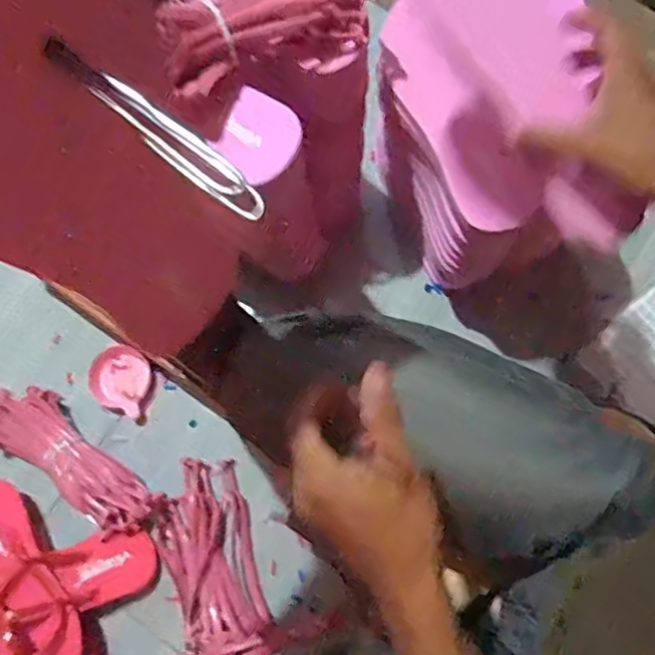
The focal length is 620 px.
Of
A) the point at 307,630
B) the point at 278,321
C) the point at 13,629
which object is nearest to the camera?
the point at 278,321

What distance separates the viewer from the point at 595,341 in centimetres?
72.0

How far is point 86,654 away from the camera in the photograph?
0.624 meters

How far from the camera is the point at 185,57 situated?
0.459 metres

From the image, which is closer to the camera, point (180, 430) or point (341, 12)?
point (341, 12)

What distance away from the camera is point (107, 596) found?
0.653 m

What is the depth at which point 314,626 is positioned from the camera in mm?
662

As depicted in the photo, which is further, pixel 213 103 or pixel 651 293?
pixel 651 293

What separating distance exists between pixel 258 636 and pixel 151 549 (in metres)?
0.153

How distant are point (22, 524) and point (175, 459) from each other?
168 millimetres

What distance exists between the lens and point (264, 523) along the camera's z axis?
685 mm

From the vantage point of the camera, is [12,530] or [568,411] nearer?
[568,411]

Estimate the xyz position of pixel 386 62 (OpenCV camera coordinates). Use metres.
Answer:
(0.054, -0.242, 0.577)

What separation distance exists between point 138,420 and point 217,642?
258 millimetres

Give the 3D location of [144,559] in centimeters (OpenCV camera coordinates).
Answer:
(-20.3, 25.8, 68.2)

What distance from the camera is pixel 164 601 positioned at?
67.2 cm

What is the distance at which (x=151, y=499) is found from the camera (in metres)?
0.664

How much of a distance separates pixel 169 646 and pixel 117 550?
4.60 inches

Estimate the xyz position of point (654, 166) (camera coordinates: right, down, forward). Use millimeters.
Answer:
(199, -98, 377)

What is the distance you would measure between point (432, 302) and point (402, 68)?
0.273m

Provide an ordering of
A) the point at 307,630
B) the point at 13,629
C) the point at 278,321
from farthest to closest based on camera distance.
the point at 307,630 → the point at 13,629 → the point at 278,321

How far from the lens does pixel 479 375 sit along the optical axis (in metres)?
0.494

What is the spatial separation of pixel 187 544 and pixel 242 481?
8.8 cm
